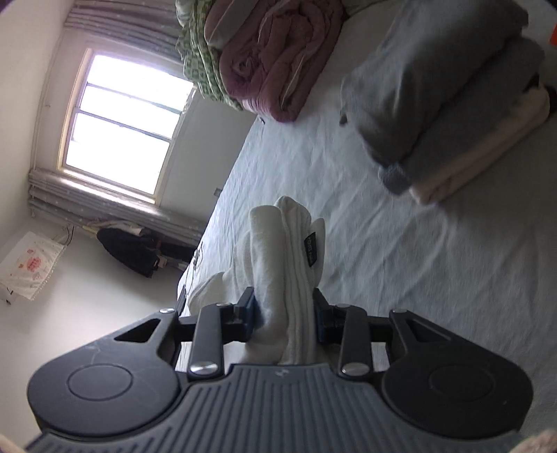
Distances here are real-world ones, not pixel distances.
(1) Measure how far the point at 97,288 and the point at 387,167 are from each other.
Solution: It comes to 268.8 cm.
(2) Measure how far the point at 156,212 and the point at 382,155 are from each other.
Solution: It comes to 263.8 cm.
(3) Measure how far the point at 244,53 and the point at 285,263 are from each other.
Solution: It comes to 78.0 cm.
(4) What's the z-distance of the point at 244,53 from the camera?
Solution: Somewhere near 65.9 cm.
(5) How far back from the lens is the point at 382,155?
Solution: The camera is 19.1 cm from the point at 382,155.
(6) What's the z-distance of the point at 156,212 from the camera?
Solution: About 245.0 cm from the camera.
